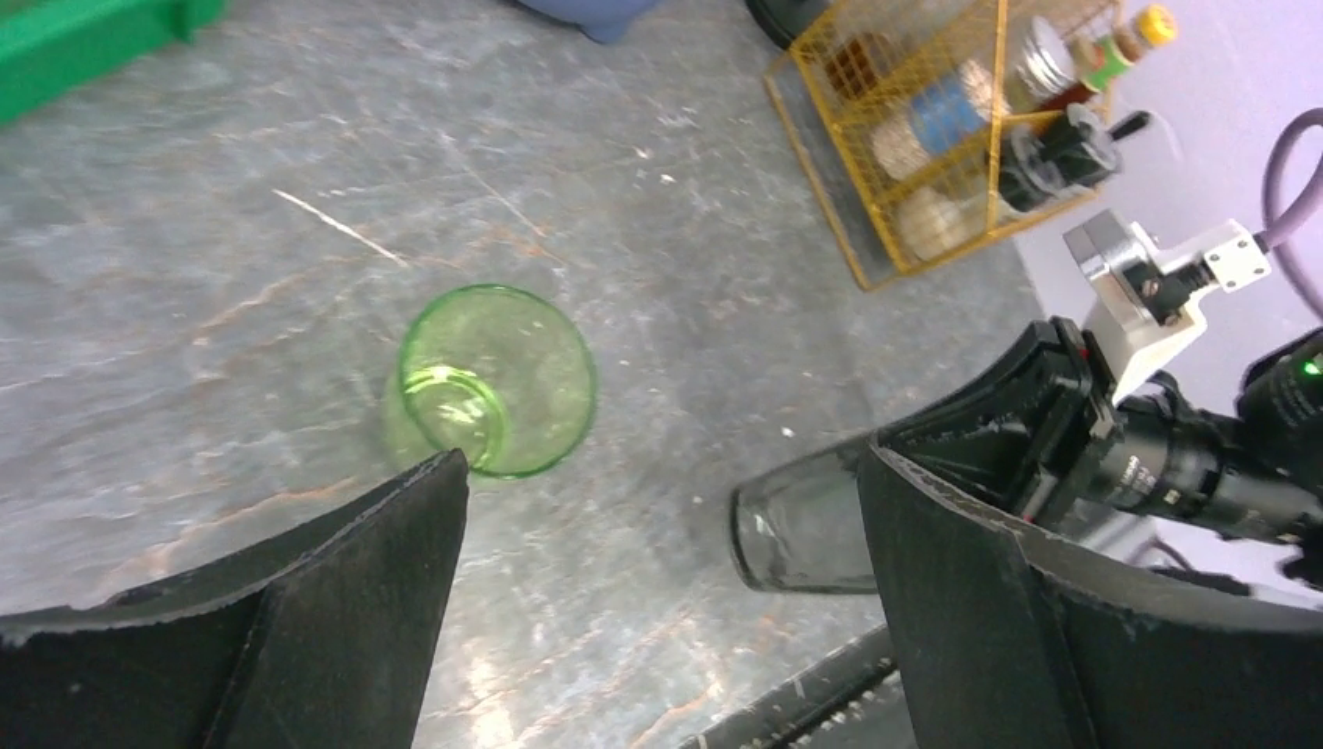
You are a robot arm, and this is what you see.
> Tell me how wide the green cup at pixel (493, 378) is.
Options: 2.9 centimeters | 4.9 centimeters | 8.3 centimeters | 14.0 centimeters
8.3 centimeters
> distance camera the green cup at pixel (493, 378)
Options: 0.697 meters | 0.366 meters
0.366 meters
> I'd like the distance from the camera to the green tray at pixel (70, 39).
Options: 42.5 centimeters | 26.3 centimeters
26.3 centimeters
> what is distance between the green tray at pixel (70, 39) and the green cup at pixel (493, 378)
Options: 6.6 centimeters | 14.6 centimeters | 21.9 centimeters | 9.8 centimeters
21.9 centimeters
